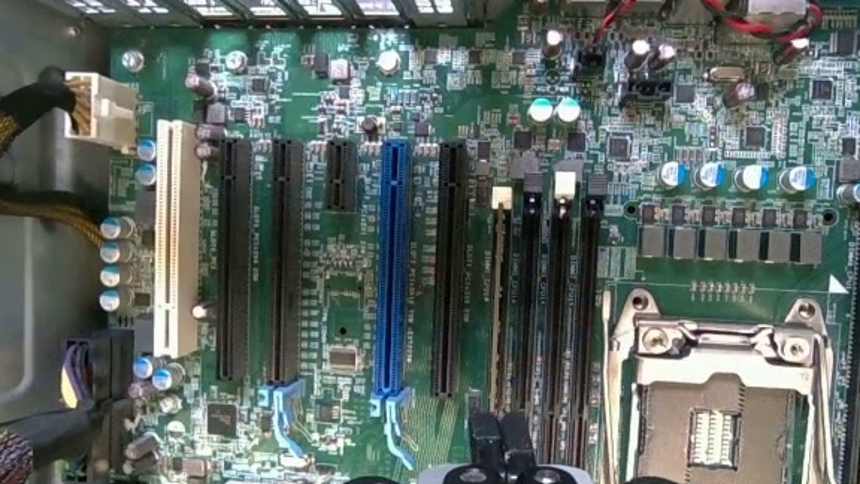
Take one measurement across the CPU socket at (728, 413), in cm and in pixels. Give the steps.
Real span ~ 7.4 cm
Opposite edges: (606, 407), (829, 418)
Apparent span = sqrt((829 - 606)**2 + (418 - 407)**2) = 223 px
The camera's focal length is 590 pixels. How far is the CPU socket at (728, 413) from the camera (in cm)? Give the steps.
Depth = focal length * real span / apparent span = 590 * 7.4 / 223 = 19.6 cm
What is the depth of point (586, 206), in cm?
19.7
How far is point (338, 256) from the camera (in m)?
0.218
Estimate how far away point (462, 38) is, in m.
0.210
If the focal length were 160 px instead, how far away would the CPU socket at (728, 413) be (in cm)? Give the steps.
Depth = focal length * real span / apparent span = 160 * 7.4 / 223 = 5.3 cm
